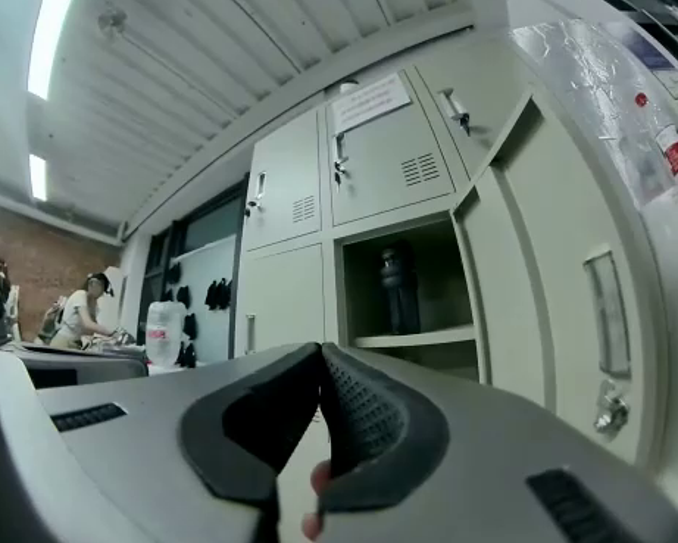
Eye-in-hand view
the depth at the point at x=299, y=309? Answer: 44.6 centimeters
Is the point at x=319, y=200 farther from the camera than the point at x=166, y=94, or is it the other way around? Answer: The point at x=166, y=94
Which is the more distant of the point at x=415, y=133 and the point at x=286, y=336? Answer: The point at x=286, y=336
how far away is the point at x=356, y=90 from the camera in this shot Answer: 45.1 centimeters
What's the depth of the point at x=250, y=324 in this frame? Answer: 50.6 centimeters
